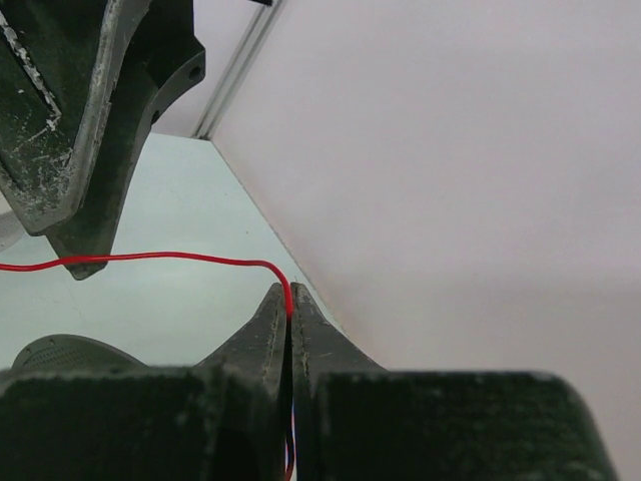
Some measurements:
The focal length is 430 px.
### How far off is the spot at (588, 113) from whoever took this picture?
It's roughly 53.7 cm from the lens.

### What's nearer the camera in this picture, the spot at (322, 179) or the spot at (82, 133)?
The nearer one is the spot at (82, 133).

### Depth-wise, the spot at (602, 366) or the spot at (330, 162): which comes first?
Closer: the spot at (602, 366)

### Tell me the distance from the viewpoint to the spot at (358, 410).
3.2 cm.

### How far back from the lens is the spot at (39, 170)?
Around 11.5 cm.

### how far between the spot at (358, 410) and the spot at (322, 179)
Around 74.8 cm.

